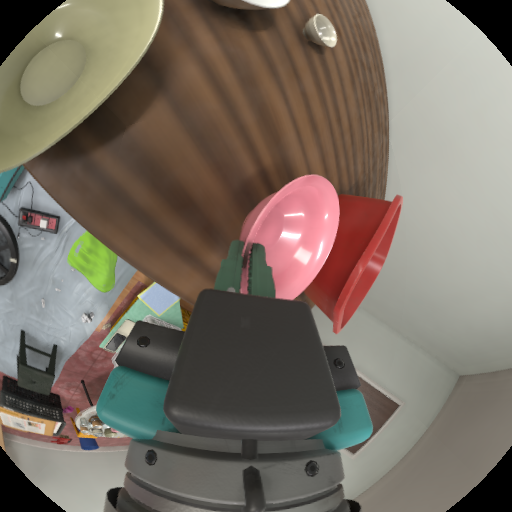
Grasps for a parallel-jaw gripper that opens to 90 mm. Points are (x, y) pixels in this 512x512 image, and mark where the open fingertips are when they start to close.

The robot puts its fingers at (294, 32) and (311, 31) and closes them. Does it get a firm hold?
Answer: Yes

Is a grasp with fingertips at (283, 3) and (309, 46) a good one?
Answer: No

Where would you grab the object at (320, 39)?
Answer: [[293, 13], [317, 55]]

